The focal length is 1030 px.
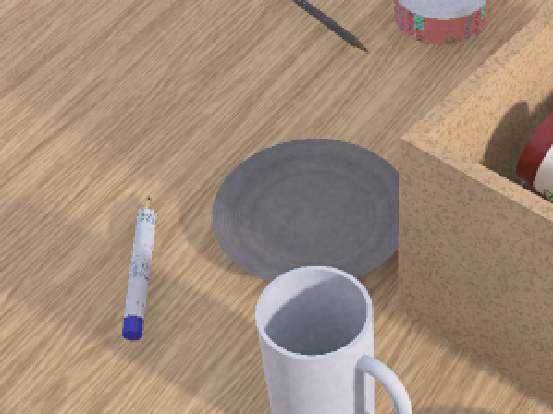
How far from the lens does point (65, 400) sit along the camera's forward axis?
0.712 metres

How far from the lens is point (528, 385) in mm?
679

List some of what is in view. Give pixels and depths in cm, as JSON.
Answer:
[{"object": "mug", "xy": [328, 385], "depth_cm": 60.0}, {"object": "pencil", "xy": [319, 15], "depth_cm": 96.1}]

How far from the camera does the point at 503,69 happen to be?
2.146 ft

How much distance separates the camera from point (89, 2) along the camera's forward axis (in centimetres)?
100.8

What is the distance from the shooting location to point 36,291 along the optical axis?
2.557ft

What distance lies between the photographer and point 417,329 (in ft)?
2.381
